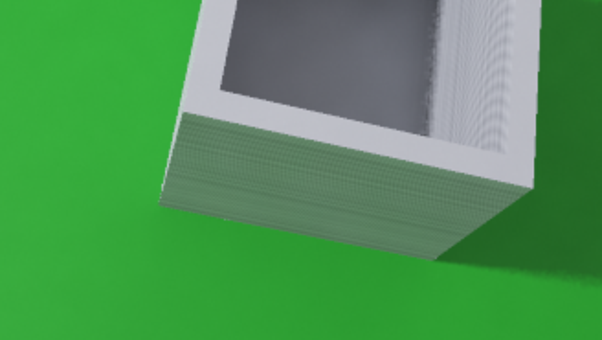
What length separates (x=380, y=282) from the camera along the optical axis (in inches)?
12.38

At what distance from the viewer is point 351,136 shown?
0.24 m

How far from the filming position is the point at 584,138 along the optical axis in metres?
0.35

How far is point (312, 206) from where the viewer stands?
0.29 meters

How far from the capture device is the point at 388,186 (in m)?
0.26
